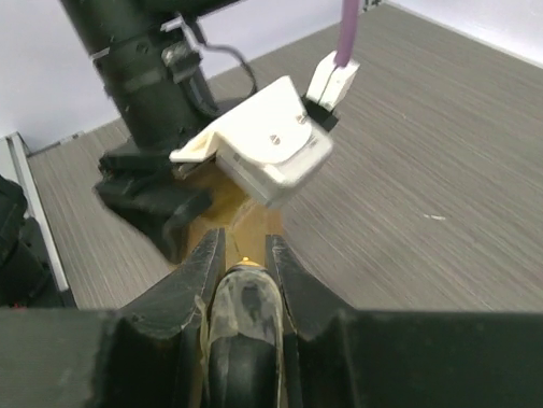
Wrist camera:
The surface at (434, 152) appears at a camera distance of 53.3 cm.
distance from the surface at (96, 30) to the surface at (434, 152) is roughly 43.6 cm
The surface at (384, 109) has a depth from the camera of 59.9 cm.
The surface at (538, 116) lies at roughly 55.8 cm from the camera.
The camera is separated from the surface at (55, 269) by 46.6 cm.
